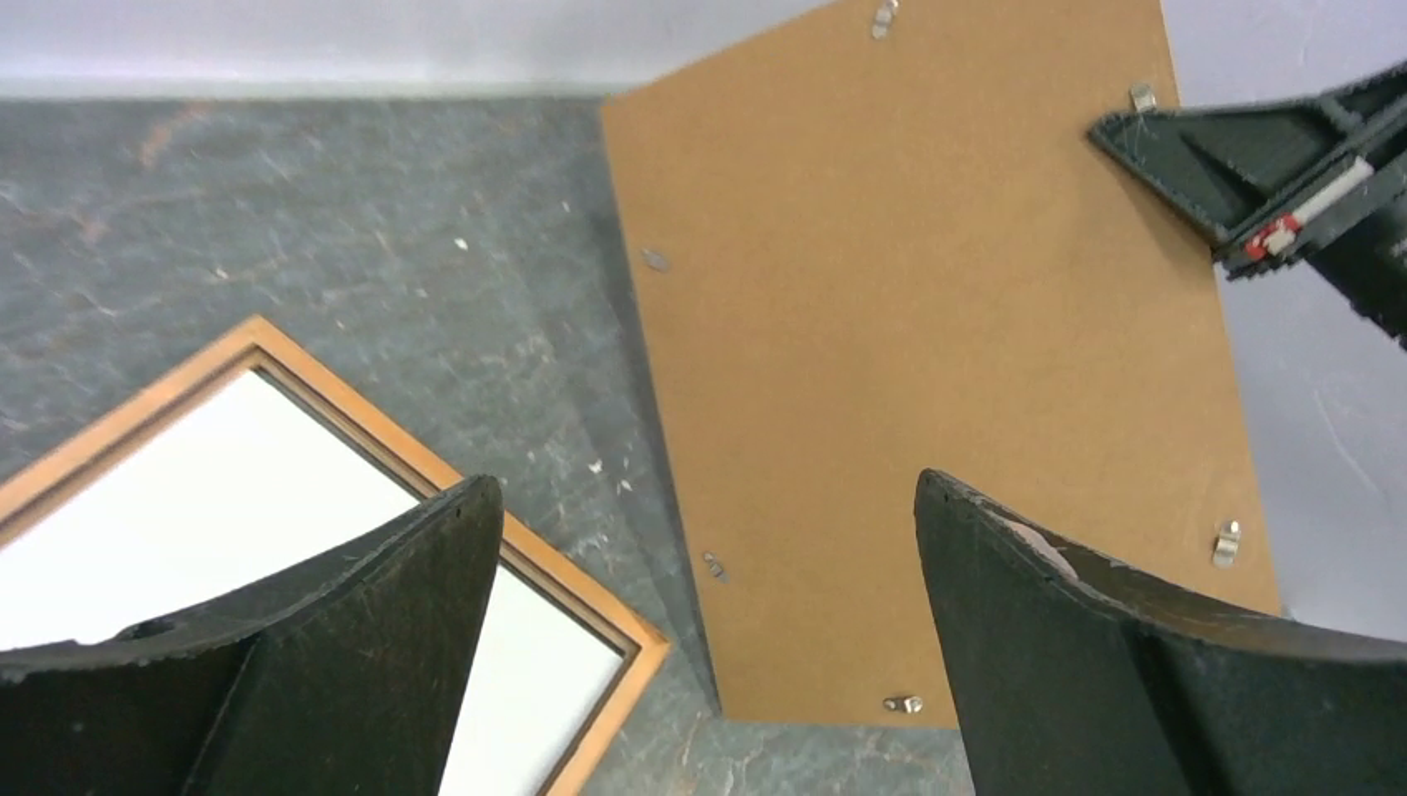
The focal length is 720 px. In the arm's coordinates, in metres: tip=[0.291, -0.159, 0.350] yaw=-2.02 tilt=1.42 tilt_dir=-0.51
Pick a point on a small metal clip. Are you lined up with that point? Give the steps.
Small metal clip: at (1228, 539)
Where the gripper would land, going straight down: (499, 698)
Gap right in the picture ≈ 0.289 m
Gap up in the picture ≈ 0.048 m
Picture right, in the arm's axes = (cos(yaw), sin(yaw)) = (cos(-2.02), sin(-2.02)) = (-0.434, -0.901)
Picture up, in the arm's axes = (-sin(yaw), cos(yaw)) = (0.901, -0.434)
Move = gap right · picture right + gap up · picture up = 0.289 · (-0.434, -0.901) + 0.048 · (0.901, -0.434) = (-0.082, -0.281) m
Target = tip + move = (0.291, -0.159) + (-0.082, -0.281) = (0.209, -0.440) m
Distance to move = √((-0.082)² + (-0.281)²) = 0.293 m
Lined up (within 0.02 m)? 0.293 ≥ 0.02, so no
